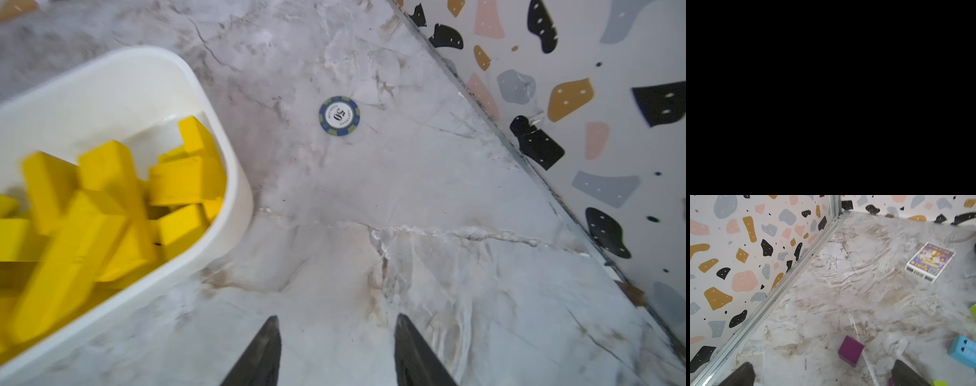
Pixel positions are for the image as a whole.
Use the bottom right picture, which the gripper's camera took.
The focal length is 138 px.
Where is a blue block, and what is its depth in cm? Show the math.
Position in the image: (967, 353)
Edge pixels: (962, 362), (973, 341)
Size in pixels = √((973 − 962)² + (362 − 341)²) = 24 px
True size ≈ 3.3 cm
Distance from the camera = focal length × true size / size in pixels = 138 × 3.3 / 24 = 19.0 cm
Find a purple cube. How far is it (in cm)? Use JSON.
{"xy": [851, 351], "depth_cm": 20.4}
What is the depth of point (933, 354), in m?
0.212
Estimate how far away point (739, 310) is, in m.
0.334
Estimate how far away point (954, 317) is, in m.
0.237
